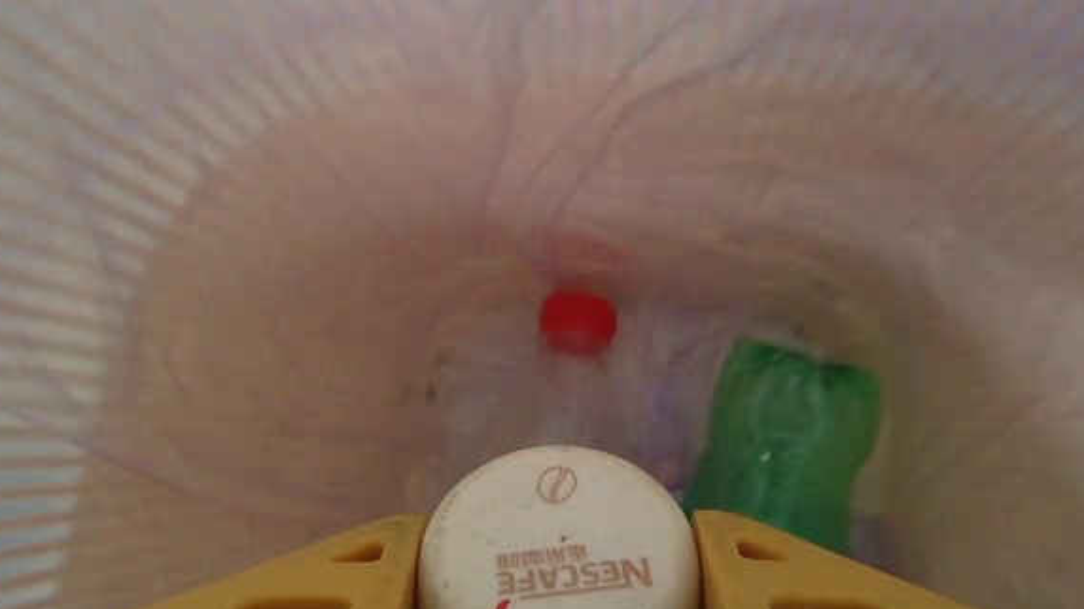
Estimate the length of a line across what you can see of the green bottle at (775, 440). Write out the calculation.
Real span ≈ 5.7 cm
Edge pixels: (709, 423), (863, 463)
Apparent span = √((863 - 709)² + (463 - 423)²) = 159 px
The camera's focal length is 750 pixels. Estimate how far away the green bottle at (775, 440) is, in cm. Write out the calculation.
Distance = focal length · real span / apparent span = 750 · 5.7 / 159 = 26.9 cm
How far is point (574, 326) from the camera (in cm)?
30.4
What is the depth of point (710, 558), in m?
0.078
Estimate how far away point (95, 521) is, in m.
0.151
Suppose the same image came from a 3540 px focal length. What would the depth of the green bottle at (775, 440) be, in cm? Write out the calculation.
Distance = focal length · real span / apparent span = 3540 · 5.7 / 159 = 126.9 cm
